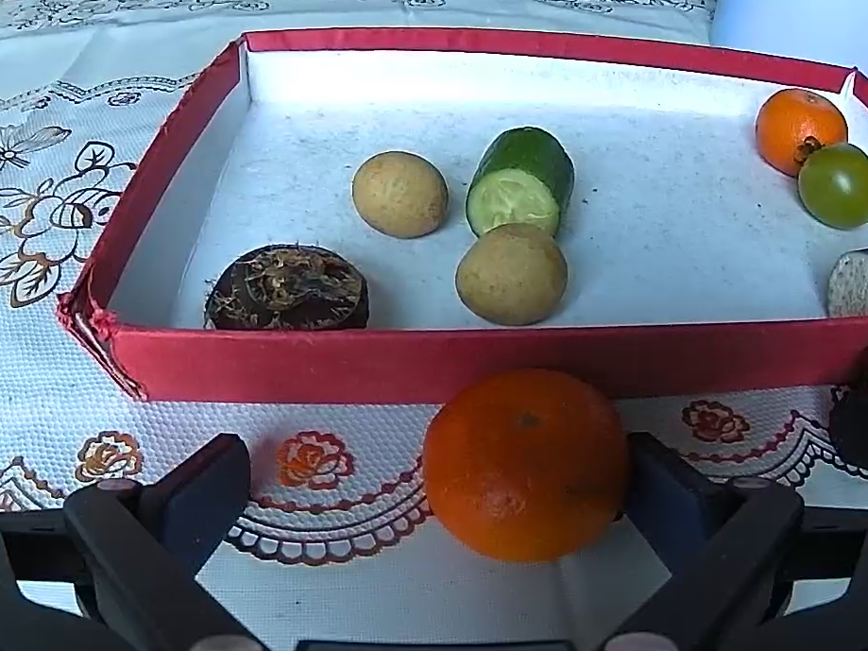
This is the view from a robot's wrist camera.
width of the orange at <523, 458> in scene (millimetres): 41
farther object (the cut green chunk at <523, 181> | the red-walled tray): red-walled tray
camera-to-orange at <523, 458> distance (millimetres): 133
